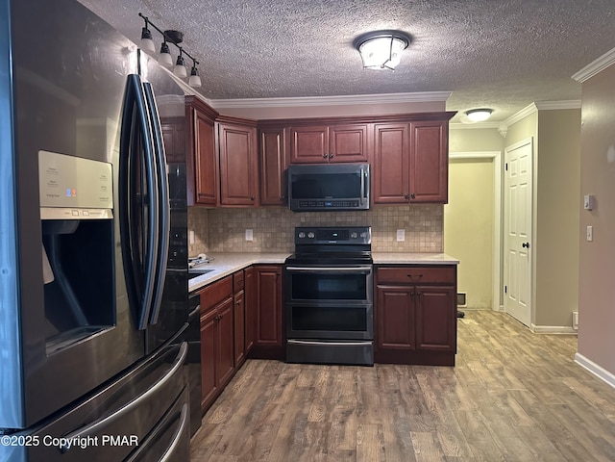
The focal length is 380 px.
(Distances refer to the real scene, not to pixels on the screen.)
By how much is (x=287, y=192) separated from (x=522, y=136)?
2.80 meters

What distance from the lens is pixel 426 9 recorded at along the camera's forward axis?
2119 millimetres

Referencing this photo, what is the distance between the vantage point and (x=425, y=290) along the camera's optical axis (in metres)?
3.17

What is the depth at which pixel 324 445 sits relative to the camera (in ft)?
6.87

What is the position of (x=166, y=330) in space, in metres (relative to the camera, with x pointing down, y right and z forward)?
(0.36, -0.50, 1.37)

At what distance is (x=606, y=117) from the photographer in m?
2.83

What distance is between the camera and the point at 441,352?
10.4ft

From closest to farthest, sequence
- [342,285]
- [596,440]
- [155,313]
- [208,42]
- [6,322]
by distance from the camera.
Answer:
[6,322] → [155,313] → [596,440] → [208,42] → [342,285]

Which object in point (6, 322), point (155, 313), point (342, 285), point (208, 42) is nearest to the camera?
point (6, 322)

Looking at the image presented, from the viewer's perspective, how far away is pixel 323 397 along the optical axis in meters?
2.64

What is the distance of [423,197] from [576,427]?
1.99 m

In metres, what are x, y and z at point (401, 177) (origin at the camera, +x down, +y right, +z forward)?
(-0.49, 0.86, 3.52)

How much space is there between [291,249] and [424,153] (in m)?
1.57

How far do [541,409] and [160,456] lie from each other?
2324mm

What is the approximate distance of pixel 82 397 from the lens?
3.12ft

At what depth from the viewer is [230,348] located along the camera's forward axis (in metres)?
2.77

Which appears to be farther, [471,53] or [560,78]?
[560,78]

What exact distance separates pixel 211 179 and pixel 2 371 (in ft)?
8.68

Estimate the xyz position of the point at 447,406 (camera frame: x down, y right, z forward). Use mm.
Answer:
(1145, 913, 2502)

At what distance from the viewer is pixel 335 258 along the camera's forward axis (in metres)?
3.31

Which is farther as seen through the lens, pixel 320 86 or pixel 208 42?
pixel 320 86

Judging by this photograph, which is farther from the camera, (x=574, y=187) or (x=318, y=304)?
(x=574, y=187)

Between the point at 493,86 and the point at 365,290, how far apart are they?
7.06 feet
